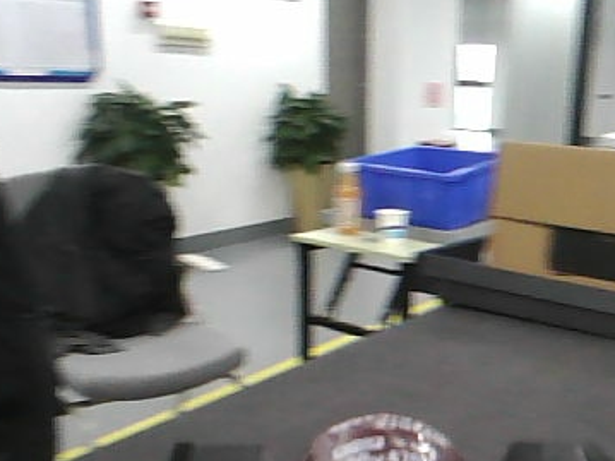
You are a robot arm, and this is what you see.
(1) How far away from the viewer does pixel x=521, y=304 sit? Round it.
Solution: Roughly 51 in
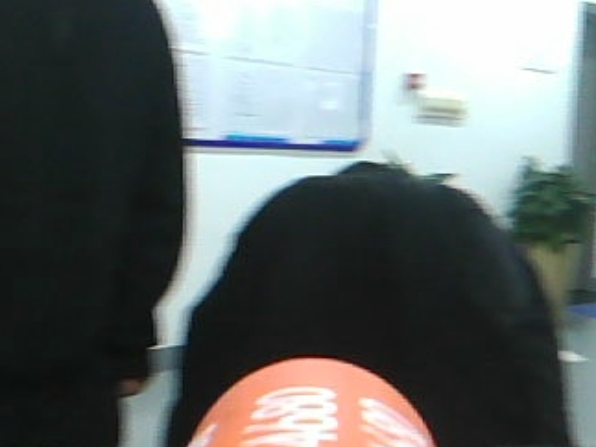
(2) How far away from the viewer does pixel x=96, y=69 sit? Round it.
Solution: Roughly 46 in
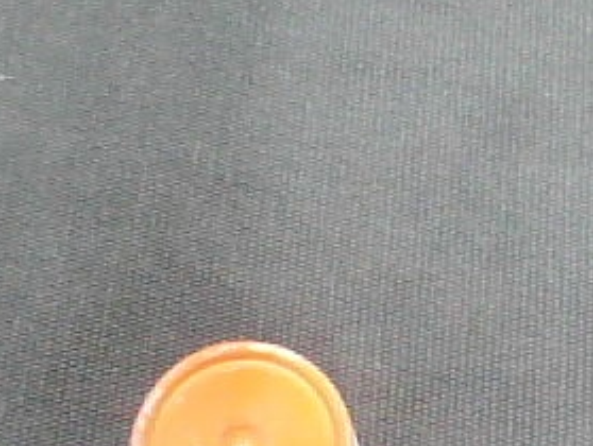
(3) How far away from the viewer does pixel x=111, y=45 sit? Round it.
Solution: Roughly 13 in
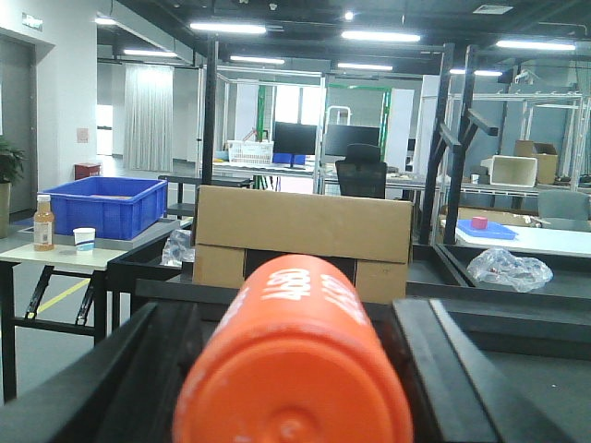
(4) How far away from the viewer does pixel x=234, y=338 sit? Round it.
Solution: Roughly 3 in
